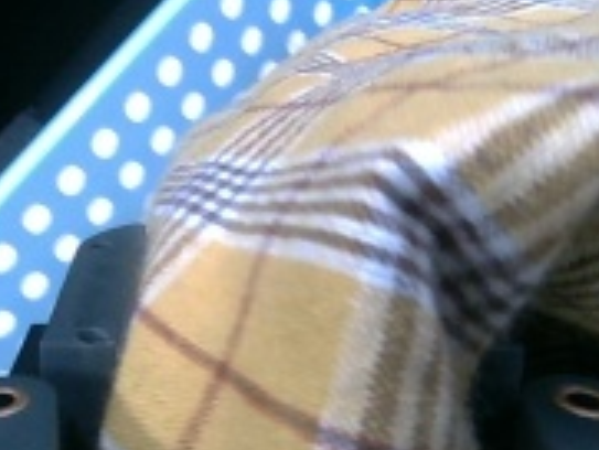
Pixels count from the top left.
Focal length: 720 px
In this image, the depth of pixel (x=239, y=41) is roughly 234 mm.
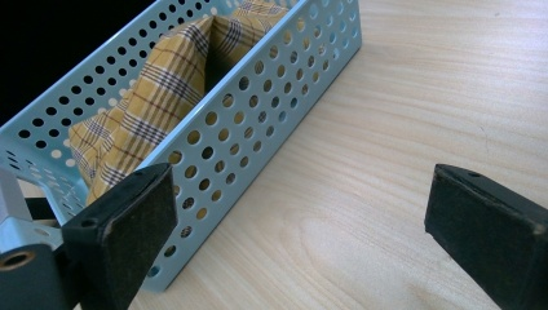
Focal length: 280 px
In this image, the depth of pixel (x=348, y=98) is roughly 229 mm.
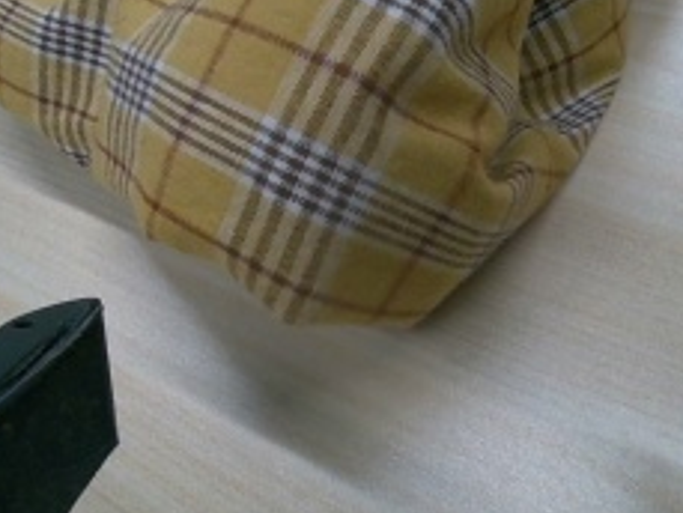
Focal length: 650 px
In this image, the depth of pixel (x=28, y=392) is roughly 69 mm.
